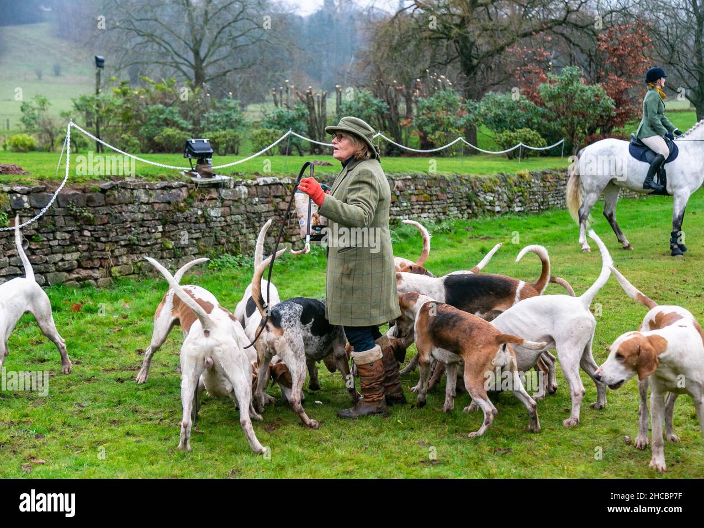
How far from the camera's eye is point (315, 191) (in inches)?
171

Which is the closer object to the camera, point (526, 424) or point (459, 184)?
point (526, 424)

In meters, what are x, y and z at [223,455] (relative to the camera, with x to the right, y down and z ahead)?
(-0.84, 1.25, 4.46)

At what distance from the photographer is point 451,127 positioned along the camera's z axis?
796 inches

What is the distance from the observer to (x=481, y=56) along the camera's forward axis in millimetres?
24994

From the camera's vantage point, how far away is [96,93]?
1833 cm

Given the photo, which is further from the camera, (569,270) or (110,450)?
(569,270)

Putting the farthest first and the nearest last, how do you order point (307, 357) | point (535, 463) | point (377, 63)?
1. point (377, 63)
2. point (307, 357)
3. point (535, 463)

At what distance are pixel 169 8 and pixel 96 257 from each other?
84.8 ft

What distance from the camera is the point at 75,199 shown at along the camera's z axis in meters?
8.68

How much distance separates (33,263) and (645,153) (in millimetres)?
9212

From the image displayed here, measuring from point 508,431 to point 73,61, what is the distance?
50749mm

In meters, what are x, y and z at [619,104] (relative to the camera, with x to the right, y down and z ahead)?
(8.53, -5.08, 21.80)

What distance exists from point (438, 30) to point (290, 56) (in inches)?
331

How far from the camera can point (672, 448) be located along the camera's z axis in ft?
14.4

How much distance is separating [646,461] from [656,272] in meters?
5.92

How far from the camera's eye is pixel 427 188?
13894 mm

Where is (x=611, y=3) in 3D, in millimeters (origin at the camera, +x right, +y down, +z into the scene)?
(9854, -9906, 25973)

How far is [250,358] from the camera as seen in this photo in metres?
5.09

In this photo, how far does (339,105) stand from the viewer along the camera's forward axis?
20.8 meters

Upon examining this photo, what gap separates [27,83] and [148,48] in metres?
17.4

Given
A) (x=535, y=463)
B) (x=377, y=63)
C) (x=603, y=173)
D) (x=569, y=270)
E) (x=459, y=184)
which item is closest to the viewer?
(x=535, y=463)
